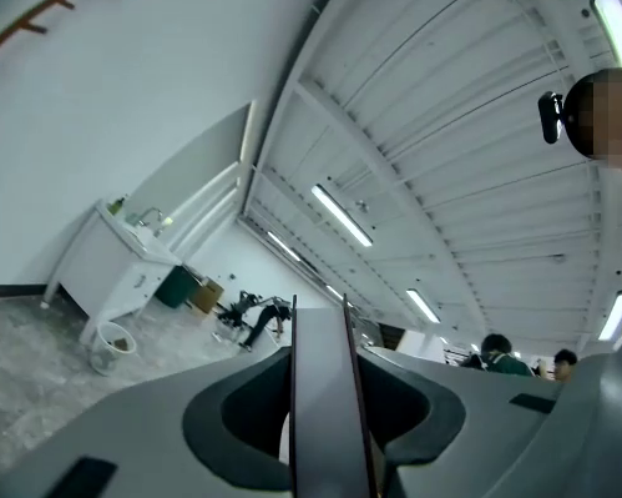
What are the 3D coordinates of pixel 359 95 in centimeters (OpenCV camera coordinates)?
(44.6, -147.0, 147.9)

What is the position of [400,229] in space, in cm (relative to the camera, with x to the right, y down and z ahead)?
(130.4, -29.7, 256.4)

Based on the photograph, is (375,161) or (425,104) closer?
(425,104)

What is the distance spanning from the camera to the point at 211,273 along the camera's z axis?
193.15 inches

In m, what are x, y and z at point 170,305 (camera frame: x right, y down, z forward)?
(-2.248, 0.876, 2.551)

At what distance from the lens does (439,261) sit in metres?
2.302

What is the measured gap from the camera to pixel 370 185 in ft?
7.584

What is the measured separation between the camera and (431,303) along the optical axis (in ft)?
11.688

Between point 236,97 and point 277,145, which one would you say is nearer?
point 236,97

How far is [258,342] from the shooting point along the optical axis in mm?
3479

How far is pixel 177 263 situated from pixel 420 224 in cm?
272.1

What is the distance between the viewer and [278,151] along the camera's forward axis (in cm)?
283.2

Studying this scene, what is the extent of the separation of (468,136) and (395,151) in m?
0.725

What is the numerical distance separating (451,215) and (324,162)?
69.39 inches

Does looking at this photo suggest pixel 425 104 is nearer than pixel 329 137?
Yes

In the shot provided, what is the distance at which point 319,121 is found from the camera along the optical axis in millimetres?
1976

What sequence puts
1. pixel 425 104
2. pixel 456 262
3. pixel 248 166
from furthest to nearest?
pixel 248 166, pixel 456 262, pixel 425 104

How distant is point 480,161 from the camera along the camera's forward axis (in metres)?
1.229

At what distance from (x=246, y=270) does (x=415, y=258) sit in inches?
168.99

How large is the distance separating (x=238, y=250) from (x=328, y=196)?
3608 mm

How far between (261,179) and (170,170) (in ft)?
7.487

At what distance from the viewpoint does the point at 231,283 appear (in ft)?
16.527

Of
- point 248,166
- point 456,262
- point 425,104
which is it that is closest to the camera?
point 425,104
